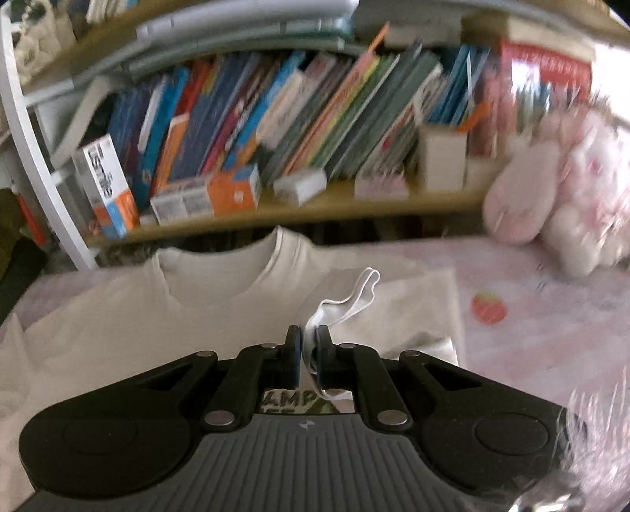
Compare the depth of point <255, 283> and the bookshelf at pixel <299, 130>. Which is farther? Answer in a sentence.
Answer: Of point <255, 283> and the bookshelf at pixel <299, 130>, the more remote from the camera is the bookshelf at pixel <299, 130>.
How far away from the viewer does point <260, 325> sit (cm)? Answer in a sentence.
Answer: Point <260, 325> sits 25.2 cm from the camera.
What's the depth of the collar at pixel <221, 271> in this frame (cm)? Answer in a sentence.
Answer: The distance from the camera to the collar at pixel <221, 271> is 30.8 cm.
